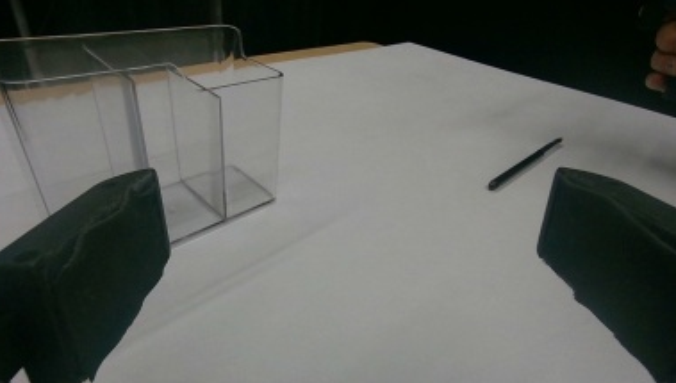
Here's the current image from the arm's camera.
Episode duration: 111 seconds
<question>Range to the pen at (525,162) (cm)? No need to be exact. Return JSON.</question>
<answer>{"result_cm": 35}</answer>
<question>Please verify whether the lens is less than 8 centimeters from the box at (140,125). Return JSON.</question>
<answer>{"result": false}</answer>
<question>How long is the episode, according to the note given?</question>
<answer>The episode is 111 seconds long.</answer>
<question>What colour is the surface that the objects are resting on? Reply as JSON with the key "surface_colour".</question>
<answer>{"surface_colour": "white"}</answer>
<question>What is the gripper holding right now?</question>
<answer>The gripper isn't holding anything; its jaws are open and empty.</answer>
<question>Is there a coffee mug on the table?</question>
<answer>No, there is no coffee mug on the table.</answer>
